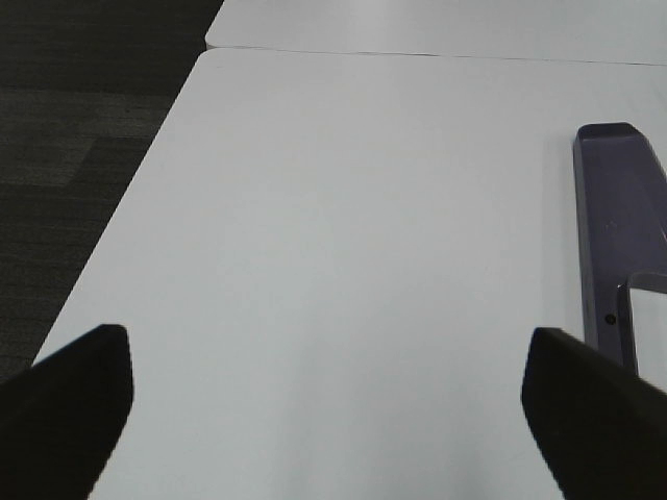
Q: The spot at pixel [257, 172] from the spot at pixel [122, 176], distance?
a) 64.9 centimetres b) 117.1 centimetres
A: b
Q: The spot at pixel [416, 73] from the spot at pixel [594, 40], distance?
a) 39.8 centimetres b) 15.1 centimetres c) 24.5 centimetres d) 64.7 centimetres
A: c
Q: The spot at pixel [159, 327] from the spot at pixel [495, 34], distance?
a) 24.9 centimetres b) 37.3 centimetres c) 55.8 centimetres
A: c
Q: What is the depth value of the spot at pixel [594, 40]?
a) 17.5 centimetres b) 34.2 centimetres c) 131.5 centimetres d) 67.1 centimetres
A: d
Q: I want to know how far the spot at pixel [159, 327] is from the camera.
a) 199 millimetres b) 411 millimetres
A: b
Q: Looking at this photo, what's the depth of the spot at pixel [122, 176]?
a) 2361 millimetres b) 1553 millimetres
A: b
